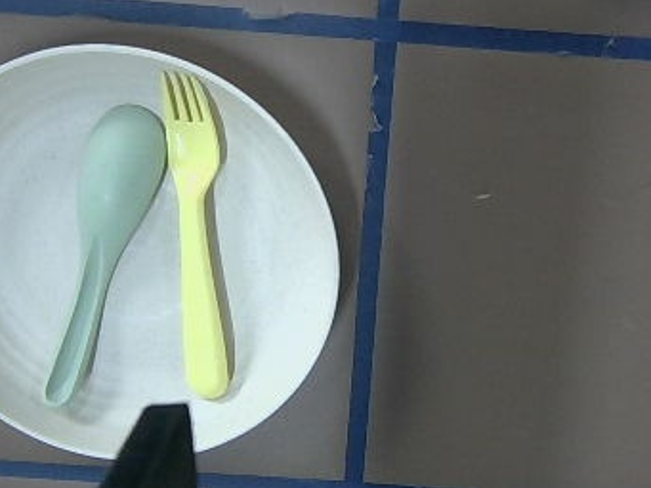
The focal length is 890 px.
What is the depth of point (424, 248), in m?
0.43
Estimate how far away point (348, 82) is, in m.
0.40
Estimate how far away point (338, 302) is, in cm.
43.7
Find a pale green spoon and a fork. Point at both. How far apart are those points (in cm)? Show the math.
Pale green spoon: pixel (126, 151), depth ≈ 40.0 cm
Fork: pixel (195, 161), depth ≈ 40.3 cm
Difference across the image ≈ 3.1 cm
Depth difference = 40.3 − 40.0 = 0.3 cm
Distance = √(difference across the image² + depth difference²) = √(3.1² + 0.3²) = 3.1 cm
